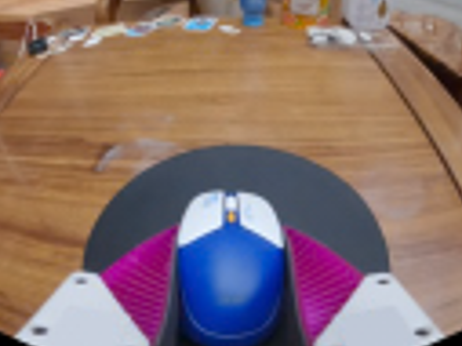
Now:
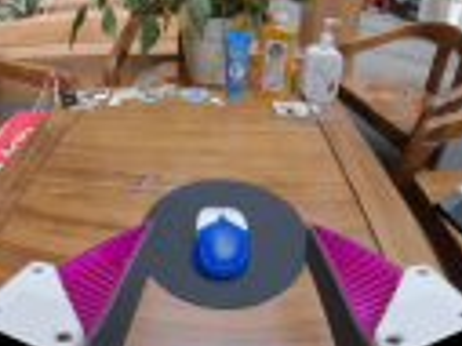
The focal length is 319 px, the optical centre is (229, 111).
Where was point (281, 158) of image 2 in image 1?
[329, 106]
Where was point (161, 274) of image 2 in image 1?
hidden
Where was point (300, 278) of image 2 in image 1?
hidden
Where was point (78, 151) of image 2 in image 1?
[30, 111]
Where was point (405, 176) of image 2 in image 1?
out of view
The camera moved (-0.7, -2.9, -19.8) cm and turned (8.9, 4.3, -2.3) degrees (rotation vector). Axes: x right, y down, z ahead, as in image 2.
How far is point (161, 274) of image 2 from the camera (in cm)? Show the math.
In image 1: hidden, so can't triangulate
Estimated depth ~ 31.7 cm
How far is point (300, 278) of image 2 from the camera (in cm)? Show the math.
In image 1: hidden, so can't triangulate
Estimated depth ~ 32.0 cm
